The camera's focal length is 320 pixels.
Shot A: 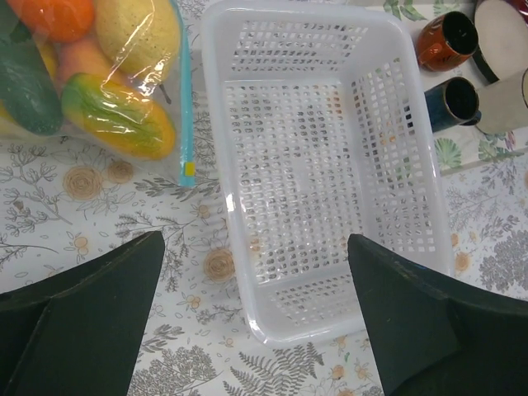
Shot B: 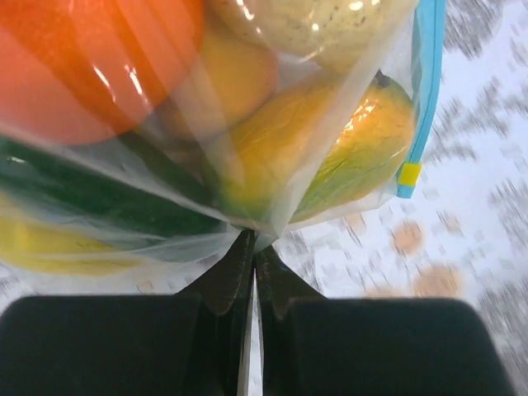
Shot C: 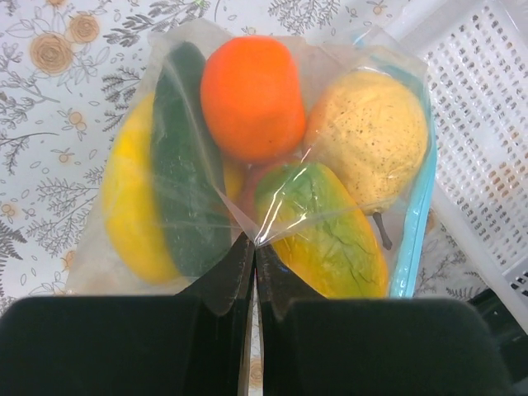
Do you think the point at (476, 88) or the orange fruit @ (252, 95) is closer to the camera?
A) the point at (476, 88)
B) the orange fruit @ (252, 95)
B) the orange fruit @ (252, 95)
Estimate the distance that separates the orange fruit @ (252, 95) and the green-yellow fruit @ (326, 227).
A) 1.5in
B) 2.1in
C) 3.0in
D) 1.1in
C) 3.0in
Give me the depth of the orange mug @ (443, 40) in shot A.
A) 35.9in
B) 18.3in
B) 18.3in
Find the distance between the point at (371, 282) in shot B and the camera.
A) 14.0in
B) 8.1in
B) 8.1in
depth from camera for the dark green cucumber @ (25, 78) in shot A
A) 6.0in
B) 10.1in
B) 10.1in
